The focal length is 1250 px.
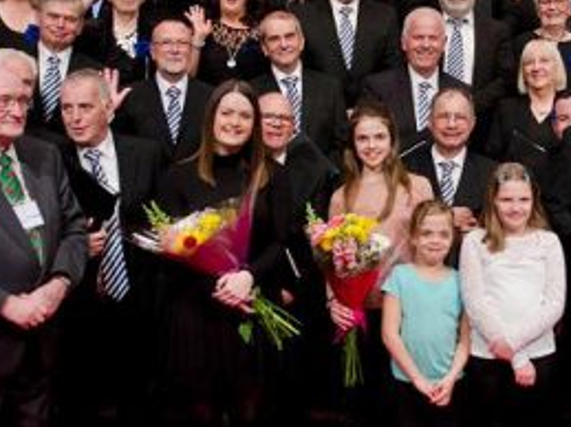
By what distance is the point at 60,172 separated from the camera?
422 cm

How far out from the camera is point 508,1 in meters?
6.07

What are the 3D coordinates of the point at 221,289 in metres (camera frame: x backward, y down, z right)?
(-4.20, 0.25, -0.21)

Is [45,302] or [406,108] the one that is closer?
[45,302]

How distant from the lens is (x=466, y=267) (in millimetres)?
4260

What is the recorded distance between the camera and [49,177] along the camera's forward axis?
417 cm

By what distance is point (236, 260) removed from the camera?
13.9 feet

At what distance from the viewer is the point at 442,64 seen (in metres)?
5.47

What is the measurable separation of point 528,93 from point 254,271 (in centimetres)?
151

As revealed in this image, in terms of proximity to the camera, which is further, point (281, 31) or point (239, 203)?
point (281, 31)

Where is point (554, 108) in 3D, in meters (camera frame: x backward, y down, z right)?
(-4.90, -0.42, 1.07)

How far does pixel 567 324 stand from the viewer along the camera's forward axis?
4.46 m

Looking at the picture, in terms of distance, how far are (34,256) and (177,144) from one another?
3.45ft

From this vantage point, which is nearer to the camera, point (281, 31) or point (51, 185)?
point (51, 185)

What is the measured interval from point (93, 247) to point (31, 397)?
0.55 metres

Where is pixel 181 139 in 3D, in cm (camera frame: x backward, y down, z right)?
(-494, -29, -40)

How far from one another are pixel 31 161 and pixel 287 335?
3.48 feet

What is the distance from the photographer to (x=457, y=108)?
14.9 ft

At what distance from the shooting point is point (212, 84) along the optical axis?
5.36 metres

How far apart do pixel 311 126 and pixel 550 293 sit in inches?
53.3

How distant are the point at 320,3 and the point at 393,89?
734 mm
